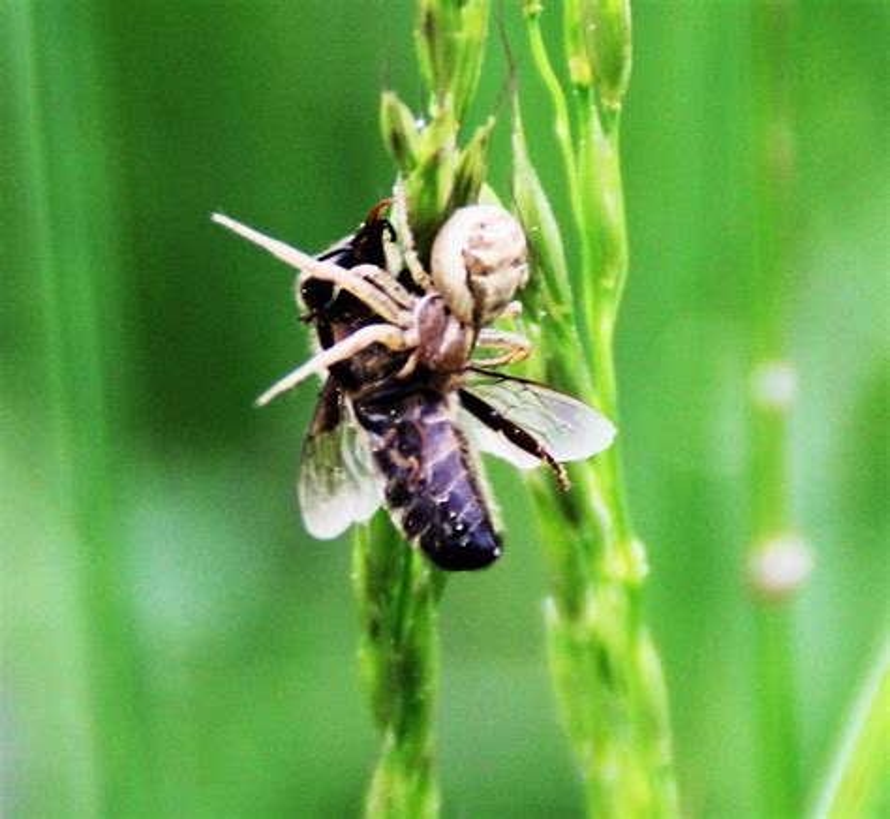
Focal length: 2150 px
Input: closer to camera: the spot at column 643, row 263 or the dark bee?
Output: the dark bee
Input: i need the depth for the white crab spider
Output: 7.7cm
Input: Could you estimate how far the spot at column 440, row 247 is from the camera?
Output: 7.5cm
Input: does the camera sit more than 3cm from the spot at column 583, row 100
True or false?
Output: true
